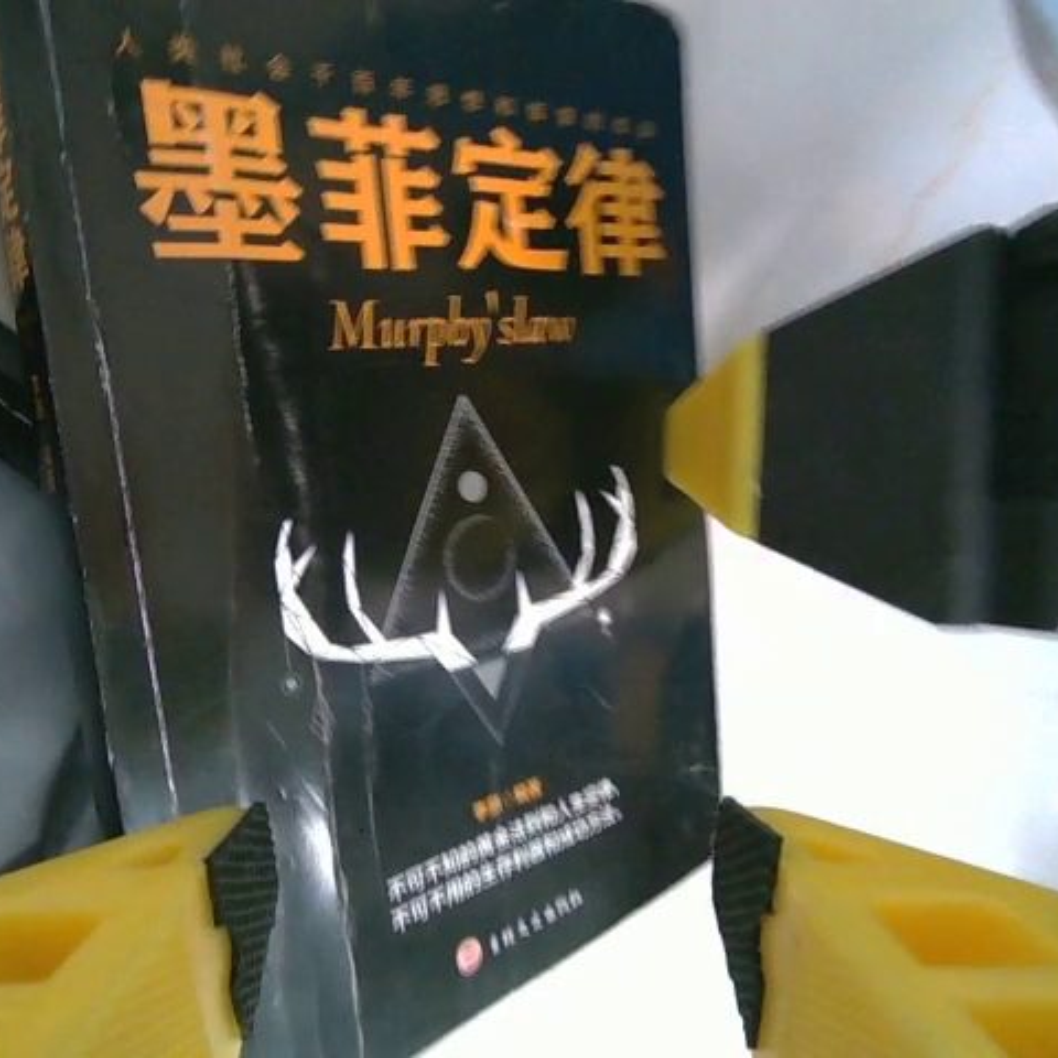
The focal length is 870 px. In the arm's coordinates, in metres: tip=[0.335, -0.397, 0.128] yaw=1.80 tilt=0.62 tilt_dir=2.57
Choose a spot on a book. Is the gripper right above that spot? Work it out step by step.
Book: pixel (413, 441)
Going straight down, the gripper lands at: (321, 703)
Error right in the picture ≈ 0.020 m
Error up in the picture ≈ 0.047 m
Picture right, in the arm's axes = (cos(yaw), sin(yaw)) = (cos(1.80), sin(1.80)) = (-0.227, 0.974)
Picture up, in the arm's axes = (-sin(yaw), cos(yaw)) = (-0.974, -0.227)
Move = error right × picture right + error up × picture up = 0.020 × (-0.227, 0.974) + 0.047 × (-0.974, -0.227) = (-0.050, 0.009) m
New position = tip + move = (0.335, -0.397) + (-0.050, 0.009) = (0.285, -0.388) m
Length of the move = √((-0.050)² + 0.009²) = 0.051 m
Lined up (within 0.02 m)? 0.051 ≥ 0.02, so no
